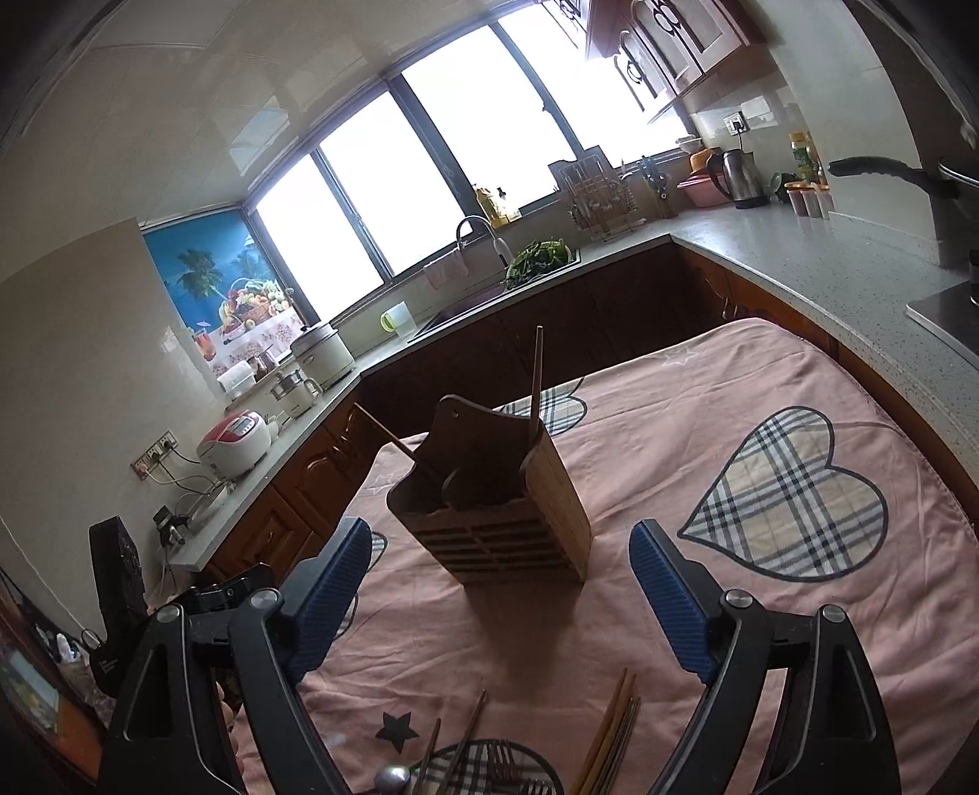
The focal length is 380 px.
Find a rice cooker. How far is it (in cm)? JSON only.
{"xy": [239, 440], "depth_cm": 116.2}
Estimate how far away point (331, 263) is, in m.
2.178
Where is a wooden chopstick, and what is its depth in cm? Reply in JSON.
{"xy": [474, 718], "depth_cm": 23.8}
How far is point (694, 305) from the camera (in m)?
1.198
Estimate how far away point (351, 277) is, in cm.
221.7
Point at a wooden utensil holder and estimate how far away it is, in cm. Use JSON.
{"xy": [505, 514], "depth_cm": 29.1}
